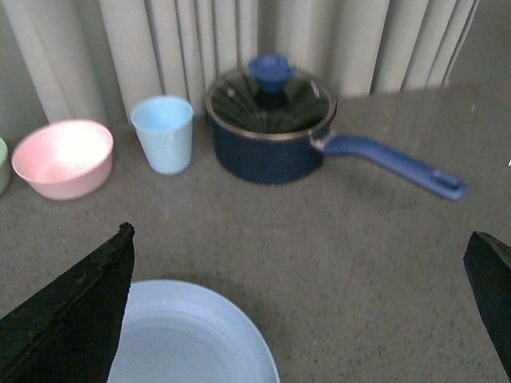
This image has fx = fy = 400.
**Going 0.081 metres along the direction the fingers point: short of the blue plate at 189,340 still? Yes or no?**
Yes

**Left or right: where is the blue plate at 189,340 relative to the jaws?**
Left

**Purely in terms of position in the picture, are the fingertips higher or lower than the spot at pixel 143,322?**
Higher

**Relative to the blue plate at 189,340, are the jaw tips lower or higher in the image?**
Higher

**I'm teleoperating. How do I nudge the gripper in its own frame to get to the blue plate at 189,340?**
Left: 0.078 metres, down: 0.264 metres, forward: 0.156 metres

